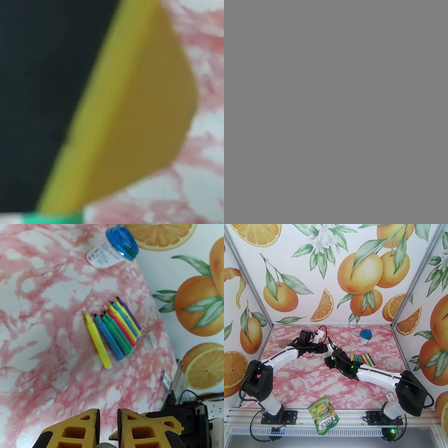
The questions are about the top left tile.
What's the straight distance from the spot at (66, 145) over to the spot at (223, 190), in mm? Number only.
214

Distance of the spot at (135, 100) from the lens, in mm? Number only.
52

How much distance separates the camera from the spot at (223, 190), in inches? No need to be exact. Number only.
9

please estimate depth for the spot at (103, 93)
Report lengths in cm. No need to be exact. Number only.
5

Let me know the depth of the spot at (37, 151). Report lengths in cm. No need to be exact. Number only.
5

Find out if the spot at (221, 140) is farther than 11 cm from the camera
Yes.

